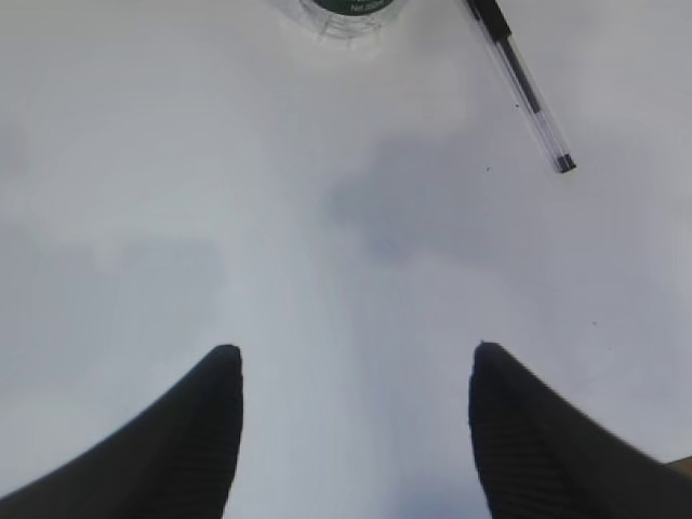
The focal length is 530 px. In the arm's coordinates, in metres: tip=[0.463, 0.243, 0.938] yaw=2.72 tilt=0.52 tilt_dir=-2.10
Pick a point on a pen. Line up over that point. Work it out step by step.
Pen: pixel (524, 85)
Where the gripper would land: (331, 347)
Gap right in the picture ≈ 0.105 m
Gap up in the picture ≈ 0.145 m
Picture right, in the arm's axes = (cos(yaw), sin(yaw)) = (cos(2.72), sin(2.72)) = (-0.912, 0.409)
Picture up, in the arm's axes = (-sin(yaw), cos(yaw)) = (-0.409, -0.912)
Move = gap right × picture right + gap up × picture up = 0.105 × (-0.912, 0.409) + 0.145 × (-0.409, -0.912) = (-0.155, -0.089) m
Target = tip + move = (0.463, 0.243) + (-0.155, -0.089) = (0.308, 0.154) m
Distance to move = √((-0.155)² + (-0.089)²) = 0.179 m
Lined up already (within 0.02 m)? 0.179 ≥ 0.02, so no
